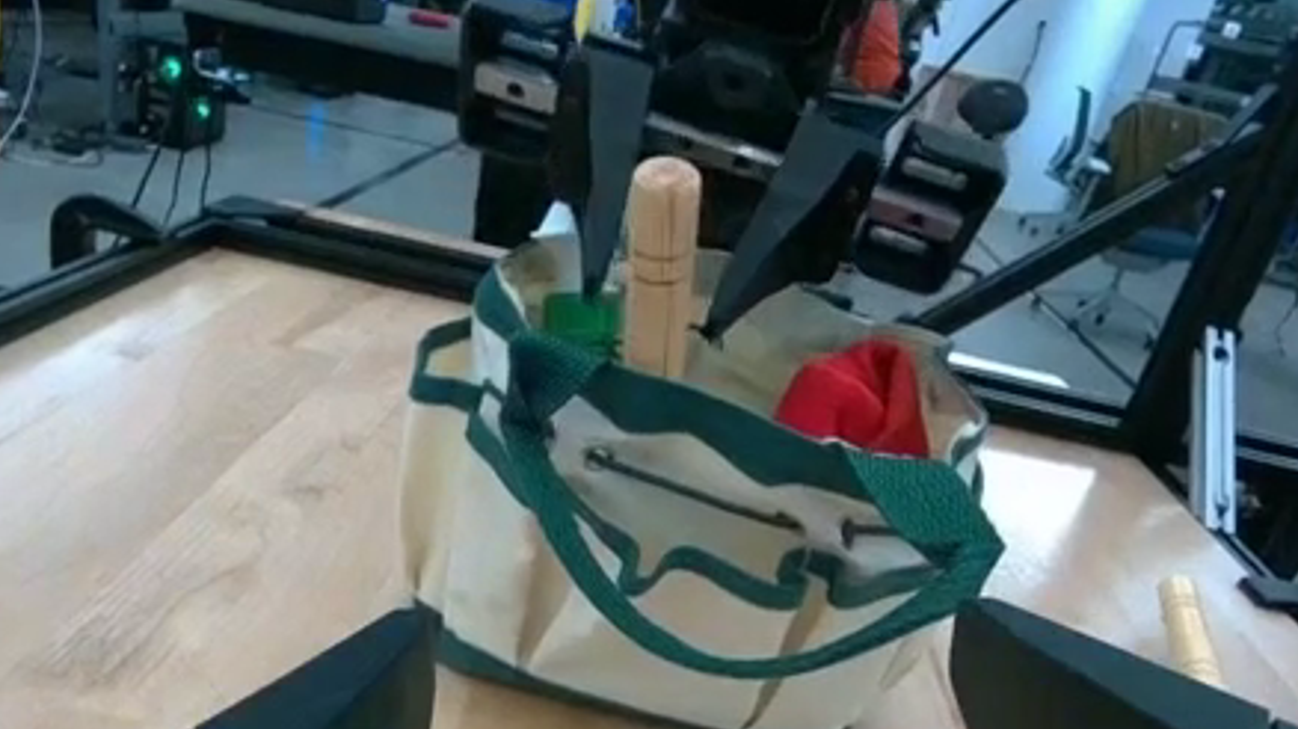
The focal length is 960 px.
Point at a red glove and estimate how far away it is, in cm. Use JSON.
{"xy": [857, 395], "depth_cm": 29.6}
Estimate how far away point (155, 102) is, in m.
4.369
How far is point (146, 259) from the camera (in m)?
0.641
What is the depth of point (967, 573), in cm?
23.0
